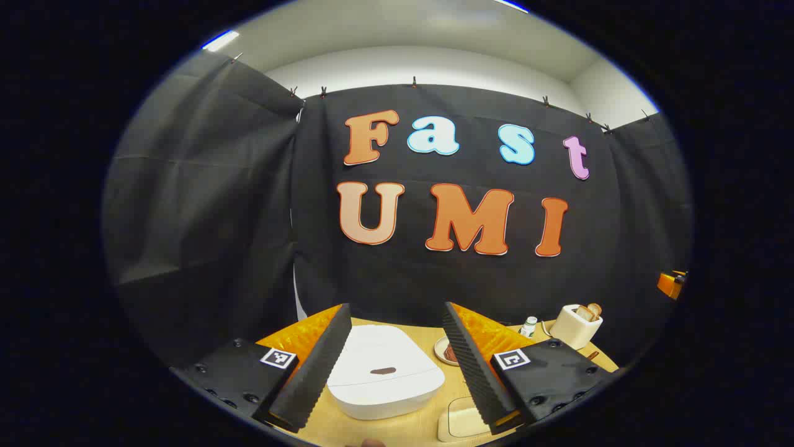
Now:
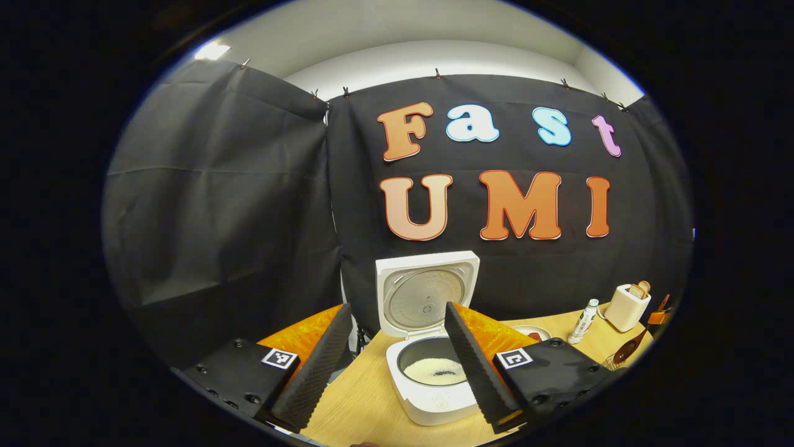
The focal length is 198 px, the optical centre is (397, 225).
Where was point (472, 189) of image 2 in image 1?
[422, 200]
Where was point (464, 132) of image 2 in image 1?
[425, 143]
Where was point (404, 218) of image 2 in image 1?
[356, 221]
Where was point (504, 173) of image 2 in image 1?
[456, 187]
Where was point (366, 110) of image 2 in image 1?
[337, 112]
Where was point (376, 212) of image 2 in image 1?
[331, 212]
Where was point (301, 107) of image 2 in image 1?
[277, 104]
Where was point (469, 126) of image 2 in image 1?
[430, 138]
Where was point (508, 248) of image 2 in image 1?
[452, 260]
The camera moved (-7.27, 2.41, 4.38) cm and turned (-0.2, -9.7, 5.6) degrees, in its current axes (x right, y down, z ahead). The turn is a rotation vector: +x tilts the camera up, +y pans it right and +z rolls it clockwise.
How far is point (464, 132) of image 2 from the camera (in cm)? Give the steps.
Same point in image 1: (425, 143)
Lens distortion: too large to triangulate
Depth ~ 72.7 cm
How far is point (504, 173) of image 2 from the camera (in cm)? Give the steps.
Same point in image 1: (456, 187)
Lens distortion: too large to triangulate
Depth ~ 68.4 cm
